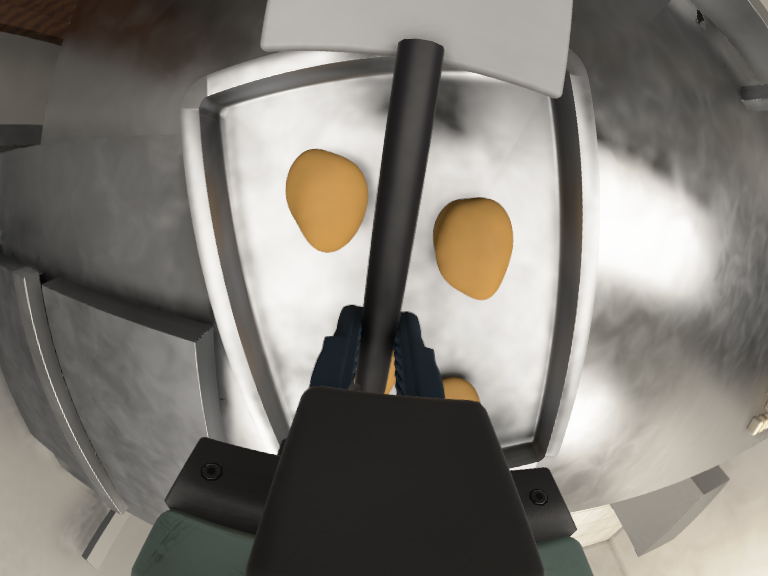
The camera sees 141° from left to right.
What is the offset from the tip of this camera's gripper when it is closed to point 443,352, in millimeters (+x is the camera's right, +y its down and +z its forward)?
(63, 47, 140)

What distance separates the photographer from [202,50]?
212mm

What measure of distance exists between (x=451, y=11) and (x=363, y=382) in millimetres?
178

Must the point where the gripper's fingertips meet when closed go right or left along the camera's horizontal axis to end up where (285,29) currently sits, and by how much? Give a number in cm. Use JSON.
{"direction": "left", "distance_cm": 3.6}

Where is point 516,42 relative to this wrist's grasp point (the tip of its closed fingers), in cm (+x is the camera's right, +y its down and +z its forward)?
(5.7, -11.9, -7.6)

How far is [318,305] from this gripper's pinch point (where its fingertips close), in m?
0.138

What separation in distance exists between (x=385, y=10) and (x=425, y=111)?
4.7cm

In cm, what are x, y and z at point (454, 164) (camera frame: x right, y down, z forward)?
(6.1, -10.7, 25.1)

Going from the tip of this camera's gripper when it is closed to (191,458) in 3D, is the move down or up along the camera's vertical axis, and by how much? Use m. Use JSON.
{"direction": "down", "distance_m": 0.016}

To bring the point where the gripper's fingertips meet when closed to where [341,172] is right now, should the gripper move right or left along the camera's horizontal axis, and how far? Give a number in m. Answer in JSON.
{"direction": "left", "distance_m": 0.030}

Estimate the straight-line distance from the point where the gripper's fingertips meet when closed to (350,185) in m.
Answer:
0.118

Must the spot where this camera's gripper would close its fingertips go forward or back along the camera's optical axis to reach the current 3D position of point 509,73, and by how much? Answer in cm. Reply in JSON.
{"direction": "back", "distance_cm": 6.9}

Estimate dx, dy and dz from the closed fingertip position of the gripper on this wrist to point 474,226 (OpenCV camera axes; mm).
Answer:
(75, -68, 70)

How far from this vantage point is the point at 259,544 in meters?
0.022

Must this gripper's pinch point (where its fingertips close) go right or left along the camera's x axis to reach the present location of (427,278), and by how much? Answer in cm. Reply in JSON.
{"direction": "right", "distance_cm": 4.3}

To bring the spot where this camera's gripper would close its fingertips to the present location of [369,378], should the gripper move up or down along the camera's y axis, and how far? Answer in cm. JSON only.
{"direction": "down", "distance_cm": 2.8}

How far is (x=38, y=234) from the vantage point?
10.42 inches

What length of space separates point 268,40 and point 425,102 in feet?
0.226

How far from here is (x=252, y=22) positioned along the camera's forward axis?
20.5 cm

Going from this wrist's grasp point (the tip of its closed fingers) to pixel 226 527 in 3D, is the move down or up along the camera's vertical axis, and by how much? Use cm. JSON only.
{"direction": "down", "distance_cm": 2.3}
